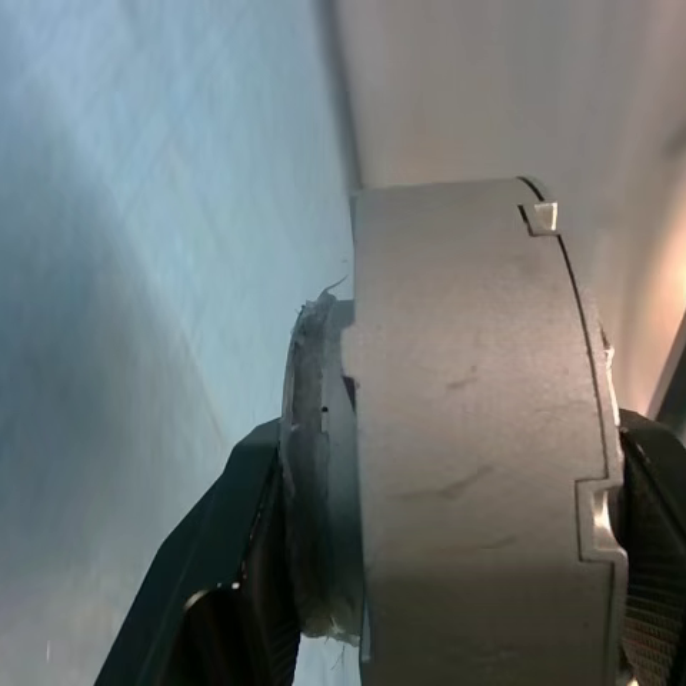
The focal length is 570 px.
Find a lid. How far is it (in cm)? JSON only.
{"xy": [310, 488], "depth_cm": 7.5}
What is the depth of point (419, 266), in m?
0.078
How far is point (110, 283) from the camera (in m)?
0.164
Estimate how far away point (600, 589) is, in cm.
6.4
